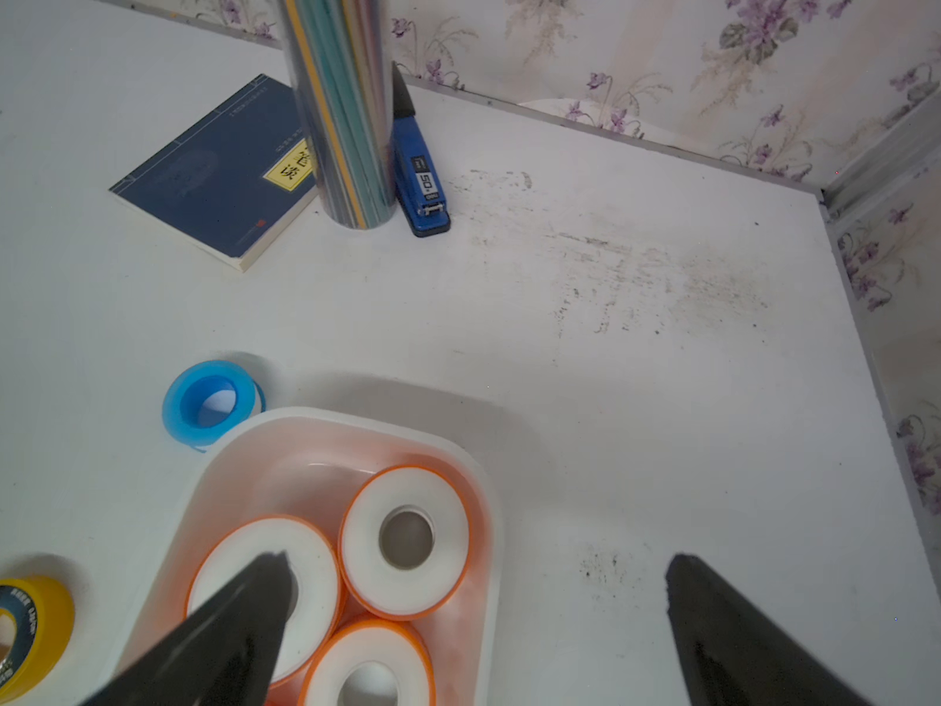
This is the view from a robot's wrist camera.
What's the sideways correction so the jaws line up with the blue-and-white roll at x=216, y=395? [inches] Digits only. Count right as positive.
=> -7.1
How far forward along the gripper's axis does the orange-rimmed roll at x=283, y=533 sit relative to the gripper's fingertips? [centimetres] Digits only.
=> 7.9
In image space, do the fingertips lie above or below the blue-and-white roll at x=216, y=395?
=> Below.
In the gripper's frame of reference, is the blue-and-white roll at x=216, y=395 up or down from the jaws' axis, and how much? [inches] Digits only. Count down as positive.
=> 2.5
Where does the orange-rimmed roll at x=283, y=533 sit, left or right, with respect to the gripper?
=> left
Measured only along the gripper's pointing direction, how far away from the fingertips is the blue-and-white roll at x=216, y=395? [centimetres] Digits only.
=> 17.2
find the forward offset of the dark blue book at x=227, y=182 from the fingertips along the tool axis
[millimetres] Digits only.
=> 302
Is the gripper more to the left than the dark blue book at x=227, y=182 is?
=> No.
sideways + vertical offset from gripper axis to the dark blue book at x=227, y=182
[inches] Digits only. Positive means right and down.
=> (-8.3, -2.2)
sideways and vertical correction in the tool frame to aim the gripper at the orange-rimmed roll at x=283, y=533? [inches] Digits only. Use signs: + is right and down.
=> (-3.8, 3.2)
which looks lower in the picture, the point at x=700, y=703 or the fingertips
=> The point at x=700, y=703.
